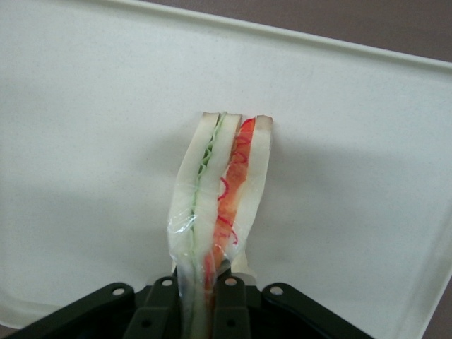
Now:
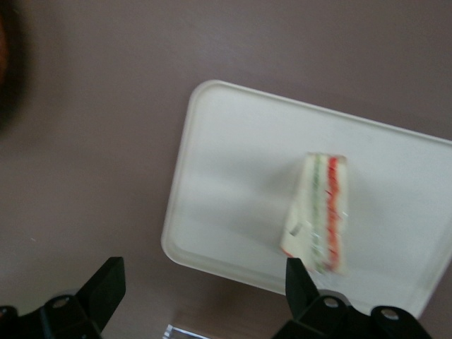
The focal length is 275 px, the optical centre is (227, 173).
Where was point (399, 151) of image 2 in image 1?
[359, 91]
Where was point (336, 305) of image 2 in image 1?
on the gripper
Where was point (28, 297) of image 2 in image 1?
out of view
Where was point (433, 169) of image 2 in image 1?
[419, 119]
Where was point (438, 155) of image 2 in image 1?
[425, 91]
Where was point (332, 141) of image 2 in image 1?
[240, 84]
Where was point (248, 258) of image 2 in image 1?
hidden
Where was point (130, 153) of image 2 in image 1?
out of view
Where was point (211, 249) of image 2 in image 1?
[71, 294]
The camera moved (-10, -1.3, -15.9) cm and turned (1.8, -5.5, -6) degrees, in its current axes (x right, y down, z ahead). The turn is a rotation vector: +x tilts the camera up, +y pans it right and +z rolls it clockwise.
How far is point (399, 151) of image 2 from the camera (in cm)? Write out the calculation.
In image 1: (359, 91)
Lens distortion: small
Corrected for the turn = (359, 91) rotated by (-1.8, 5.5, 6) degrees = (400, 112)
Parallax in y = 112 - 151 = -39 px
Pixels from centre = 112 - 173 = -61 px
Depth = (focal length × move down - pixels from centre × move ahead) / parallax = (275 × (-1.3) - (-61) × (-15.9)) / (-39) = (-357.5 - 969.9) / (-39) = -1327.4 / (-39) = 34.0 cm
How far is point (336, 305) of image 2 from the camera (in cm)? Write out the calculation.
In image 1: it moves with the camera, so can't triangulate
Estimated depth ≈ 10.0 cm
